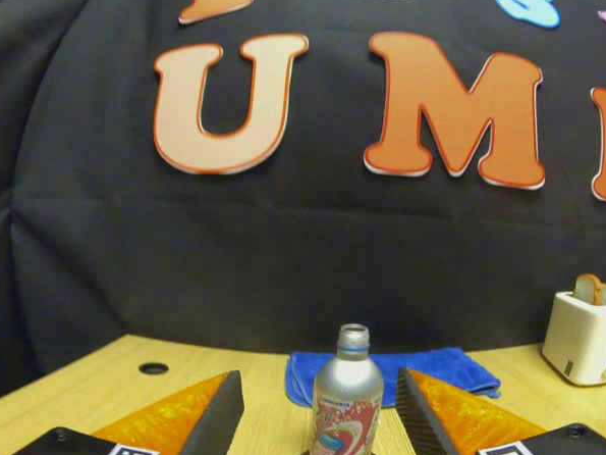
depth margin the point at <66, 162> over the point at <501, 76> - 0.079 m
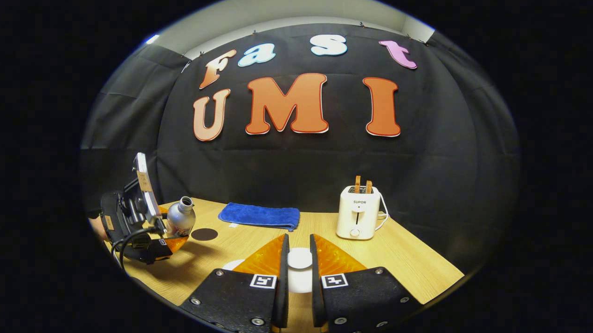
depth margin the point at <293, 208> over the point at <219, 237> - 0.271 m
